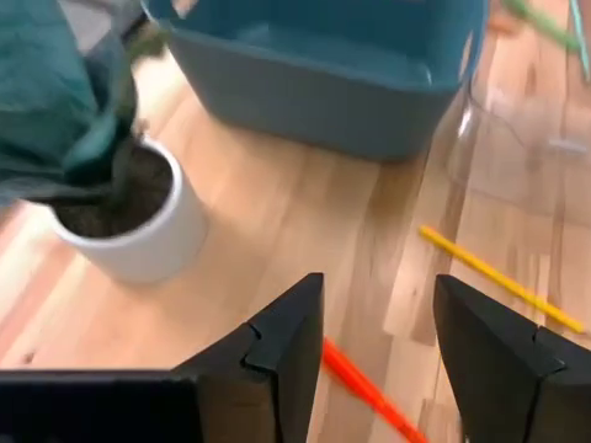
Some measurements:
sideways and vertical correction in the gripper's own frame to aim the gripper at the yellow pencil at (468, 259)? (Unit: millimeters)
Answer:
Shift 95 millimeters right and 95 millimeters down.
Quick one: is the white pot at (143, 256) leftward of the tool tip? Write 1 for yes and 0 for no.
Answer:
1
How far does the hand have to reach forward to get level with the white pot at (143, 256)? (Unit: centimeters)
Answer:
The white pot at (143, 256): 17 centimeters.
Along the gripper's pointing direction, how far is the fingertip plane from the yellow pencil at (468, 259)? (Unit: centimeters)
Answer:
Looks like 23 centimeters.
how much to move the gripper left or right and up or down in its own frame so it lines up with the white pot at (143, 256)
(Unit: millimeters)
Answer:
You'd move 165 millimeters left and 68 millimeters down.
